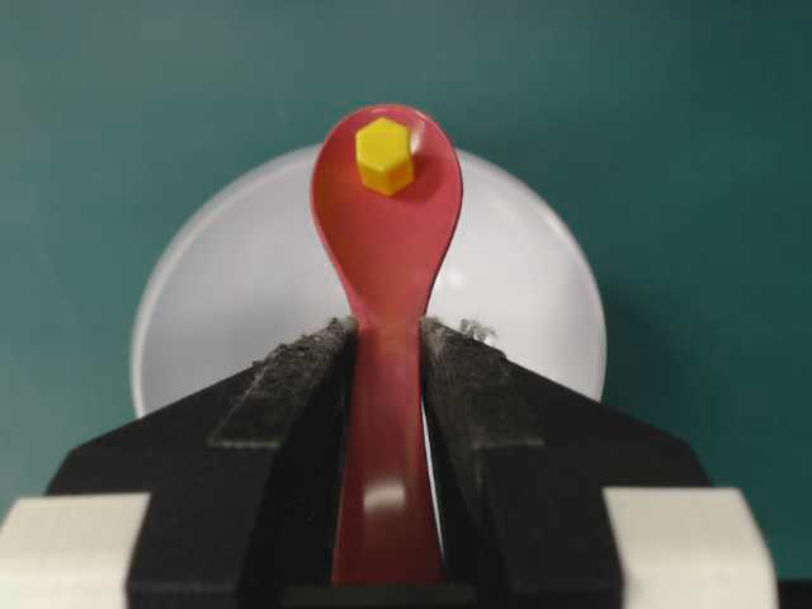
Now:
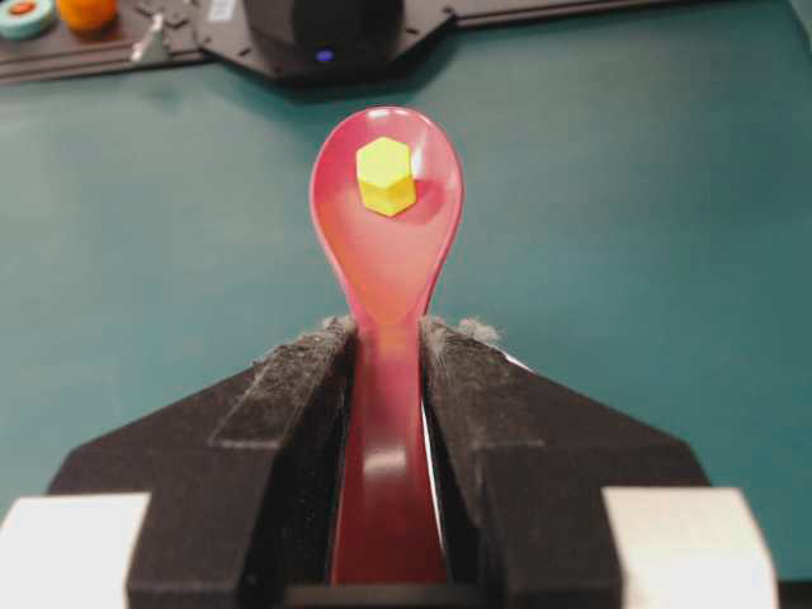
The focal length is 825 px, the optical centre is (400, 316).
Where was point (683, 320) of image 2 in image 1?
[702, 121]
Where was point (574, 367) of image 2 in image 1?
[572, 182]
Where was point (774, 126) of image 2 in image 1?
out of view
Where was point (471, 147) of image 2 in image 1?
out of view
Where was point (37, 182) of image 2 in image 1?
out of view
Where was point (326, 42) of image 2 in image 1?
out of view
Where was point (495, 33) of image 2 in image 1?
out of view
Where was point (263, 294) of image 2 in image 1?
[202, 109]
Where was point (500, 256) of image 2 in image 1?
[484, 52]
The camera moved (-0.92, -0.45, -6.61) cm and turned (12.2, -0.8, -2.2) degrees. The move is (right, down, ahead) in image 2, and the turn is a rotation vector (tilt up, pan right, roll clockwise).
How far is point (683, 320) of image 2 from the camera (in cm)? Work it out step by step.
Same point in image 1: (702, 121)
Lens distortion: small
Corrected for the turn = (702, 121) rotated by (-12.2, 0.8, 2.2) degrees = (711, 311)
Disparity in x = 711 − 683 = 28 px
Pixels from centre = 711 − 400 = 311 px
Depth = (focal length × move right − pixels from centre × move ahead) ÷ disparity = (825 × (-0.92) − 311 × (-6.61)) ÷ 28 = (-759 − (-2055.71)) ÷ 28 = 1296.71 ÷ 28 = 46.3 cm
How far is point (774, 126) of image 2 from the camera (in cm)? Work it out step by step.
Same point in image 1: out of view, so can't triangulate
Depth ≈ 58.2 cm
